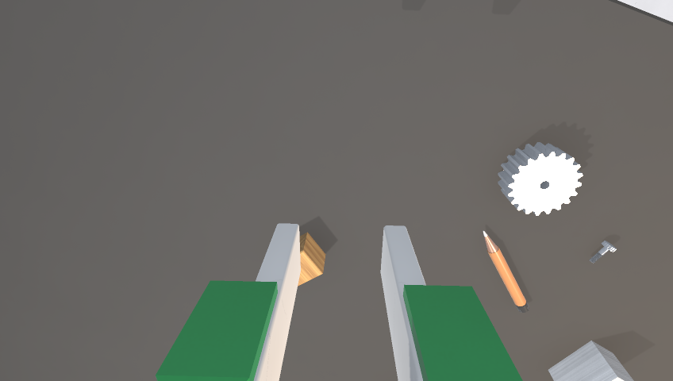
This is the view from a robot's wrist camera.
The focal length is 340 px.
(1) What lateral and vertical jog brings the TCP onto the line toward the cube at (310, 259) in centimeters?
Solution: Left 2.4 cm; down 7.1 cm
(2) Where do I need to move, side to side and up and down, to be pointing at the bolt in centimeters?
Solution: Right 20.3 cm; down 6.8 cm
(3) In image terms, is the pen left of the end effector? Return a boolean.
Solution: False
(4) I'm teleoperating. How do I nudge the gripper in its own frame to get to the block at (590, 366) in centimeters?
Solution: Right 22.3 cm; down 18.5 cm; forward 10.8 cm
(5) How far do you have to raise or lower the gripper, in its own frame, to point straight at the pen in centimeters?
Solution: Down 9.2 cm
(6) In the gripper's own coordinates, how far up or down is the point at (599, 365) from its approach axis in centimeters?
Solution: Down 18.0 cm
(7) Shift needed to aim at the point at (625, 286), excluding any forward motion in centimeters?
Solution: Right 23.9 cm; down 10.7 cm
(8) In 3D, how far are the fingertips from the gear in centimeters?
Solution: 16.2 cm
